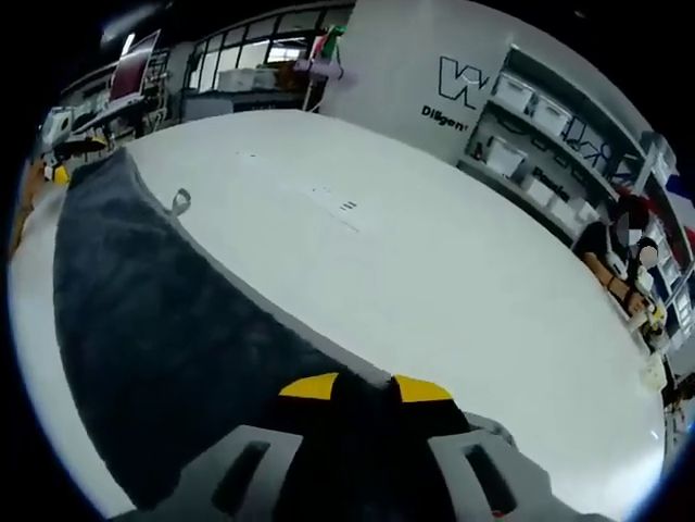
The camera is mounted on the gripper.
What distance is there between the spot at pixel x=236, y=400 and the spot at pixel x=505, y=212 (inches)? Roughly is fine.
~25 in
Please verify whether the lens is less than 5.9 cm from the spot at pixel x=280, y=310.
no
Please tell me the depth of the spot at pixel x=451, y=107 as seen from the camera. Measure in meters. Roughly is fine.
~1.73 m
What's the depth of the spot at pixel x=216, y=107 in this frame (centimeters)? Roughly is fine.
~146 cm
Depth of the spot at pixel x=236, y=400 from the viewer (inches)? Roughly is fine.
~4 in
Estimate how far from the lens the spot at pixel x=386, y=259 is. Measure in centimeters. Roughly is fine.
~21 cm
